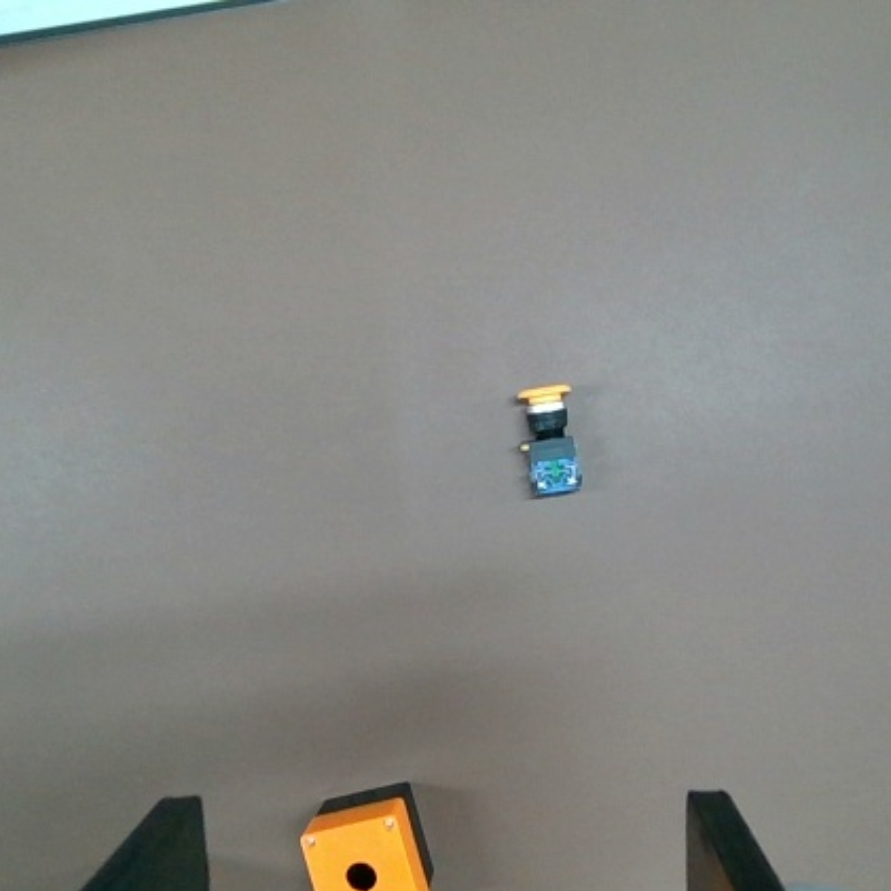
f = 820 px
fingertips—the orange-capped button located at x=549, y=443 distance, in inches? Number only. 17.2
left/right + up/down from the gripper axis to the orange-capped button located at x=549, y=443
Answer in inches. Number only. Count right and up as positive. [2.0, 2.3]
